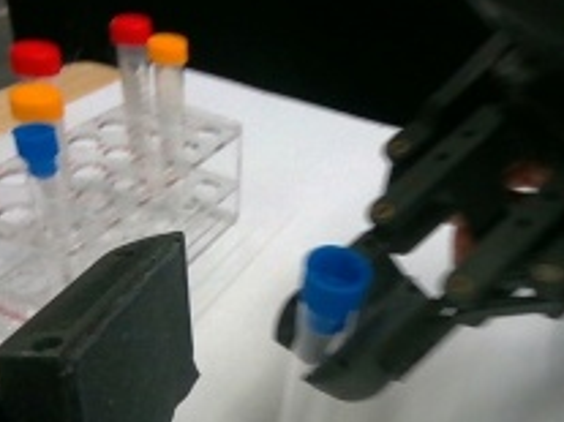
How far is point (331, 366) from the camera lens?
15.6 centimetres

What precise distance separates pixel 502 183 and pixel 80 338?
0.15 meters

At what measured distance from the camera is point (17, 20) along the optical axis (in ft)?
4.79

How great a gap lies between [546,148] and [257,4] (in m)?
1.08

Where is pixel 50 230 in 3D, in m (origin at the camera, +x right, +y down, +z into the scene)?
(-0.102, 0.009, 0.279)

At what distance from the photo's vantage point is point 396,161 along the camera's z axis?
0.19 metres

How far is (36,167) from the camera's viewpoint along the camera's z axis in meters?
0.26

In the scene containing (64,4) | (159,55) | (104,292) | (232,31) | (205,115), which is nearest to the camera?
(104,292)

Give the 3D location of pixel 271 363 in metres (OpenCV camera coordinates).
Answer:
(-0.005, 0.080, 0.310)

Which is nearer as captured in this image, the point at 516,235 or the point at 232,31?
the point at 516,235

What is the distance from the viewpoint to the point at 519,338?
0.33 meters

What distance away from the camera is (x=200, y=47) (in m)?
1.32

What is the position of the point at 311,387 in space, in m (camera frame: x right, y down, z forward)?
(0.009, 0.050, 0.165)

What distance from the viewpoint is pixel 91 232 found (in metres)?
0.28

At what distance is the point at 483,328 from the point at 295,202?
0.17m

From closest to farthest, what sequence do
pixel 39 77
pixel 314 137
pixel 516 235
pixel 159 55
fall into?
pixel 516 235, pixel 39 77, pixel 159 55, pixel 314 137

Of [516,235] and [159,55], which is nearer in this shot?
[516,235]

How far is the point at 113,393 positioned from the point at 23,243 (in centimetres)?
21.0

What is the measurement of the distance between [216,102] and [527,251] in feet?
1.53

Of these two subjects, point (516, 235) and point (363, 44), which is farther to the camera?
point (363, 44)

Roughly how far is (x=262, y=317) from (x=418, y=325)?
0.641 feet

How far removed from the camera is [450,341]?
329 millimetres

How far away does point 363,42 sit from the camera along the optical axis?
1.06 meters
